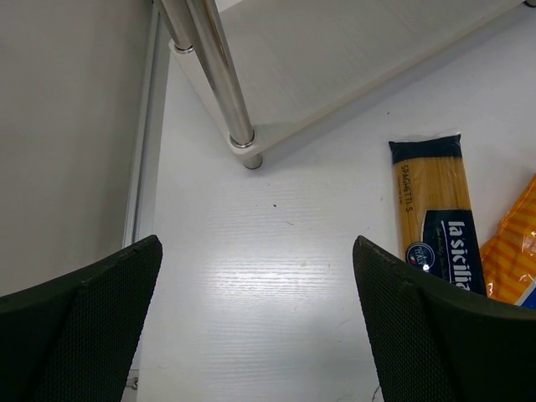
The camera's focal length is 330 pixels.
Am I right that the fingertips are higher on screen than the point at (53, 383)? yes
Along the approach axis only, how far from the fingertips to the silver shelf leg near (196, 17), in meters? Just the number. 0.138
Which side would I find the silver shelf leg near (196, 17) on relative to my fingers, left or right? left
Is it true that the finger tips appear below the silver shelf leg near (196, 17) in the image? yes
